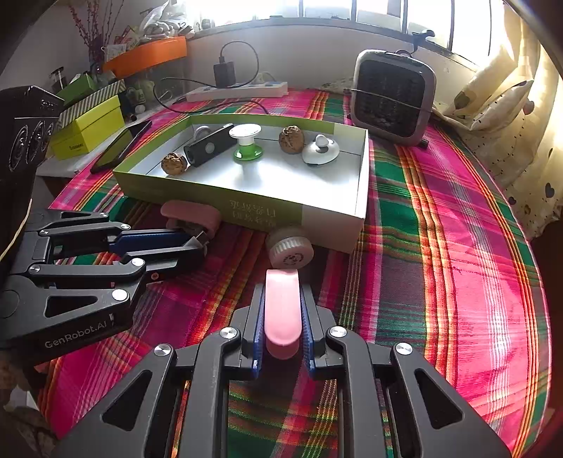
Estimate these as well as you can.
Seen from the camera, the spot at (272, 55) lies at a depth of 18 in.
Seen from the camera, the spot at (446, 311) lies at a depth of 4 in.
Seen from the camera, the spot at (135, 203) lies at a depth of 7 in.
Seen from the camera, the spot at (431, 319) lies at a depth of 4 in.
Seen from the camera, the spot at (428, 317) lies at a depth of 4 in.
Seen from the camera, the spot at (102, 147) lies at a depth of 13 in.
